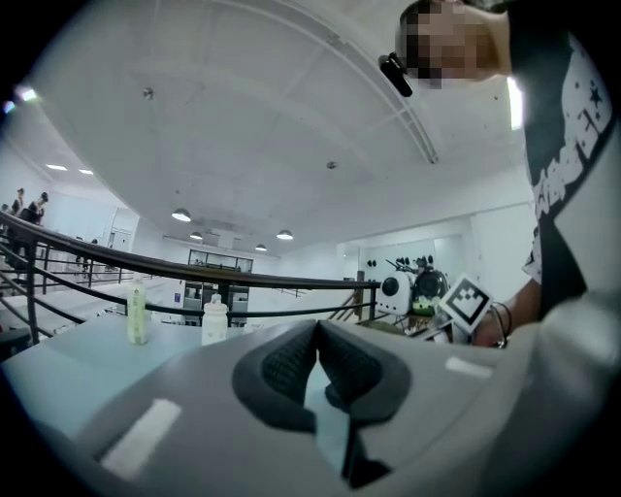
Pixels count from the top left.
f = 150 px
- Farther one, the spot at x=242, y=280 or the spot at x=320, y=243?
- The spot at x=320, y=243
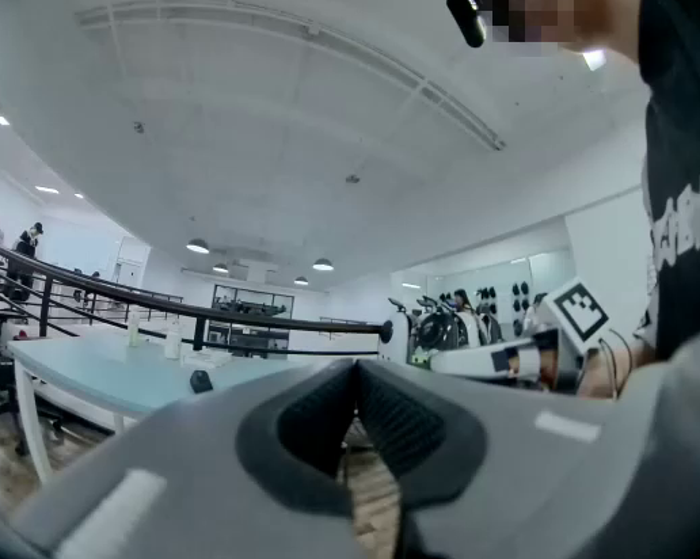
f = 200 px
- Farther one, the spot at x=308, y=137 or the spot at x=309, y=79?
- The spot at x=308, y=137
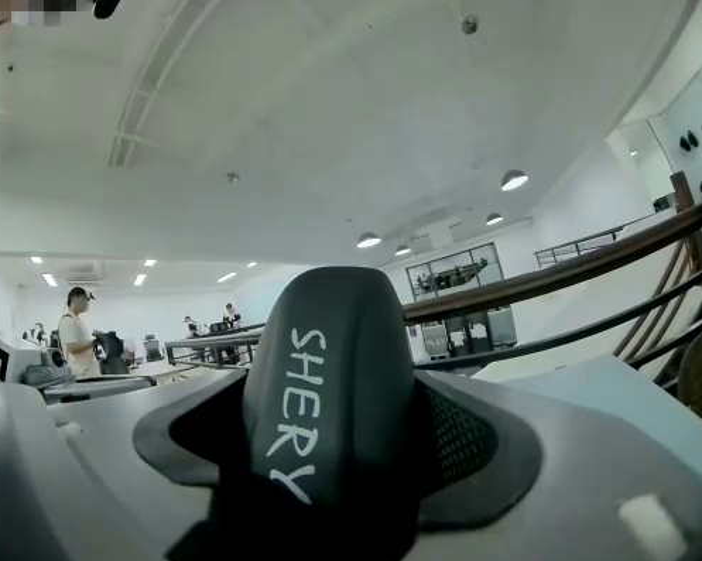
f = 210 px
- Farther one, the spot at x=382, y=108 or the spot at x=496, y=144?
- The spot at x=496, y=144
